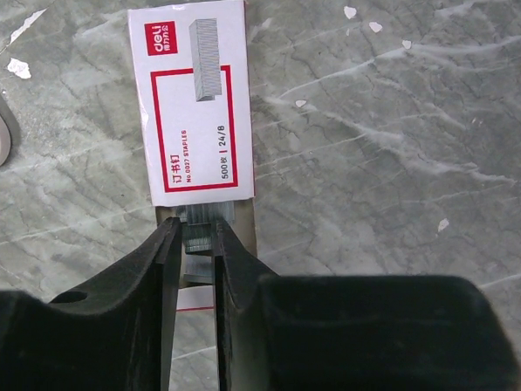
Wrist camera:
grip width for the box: 3.8 cm.
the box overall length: 6.9 cm.
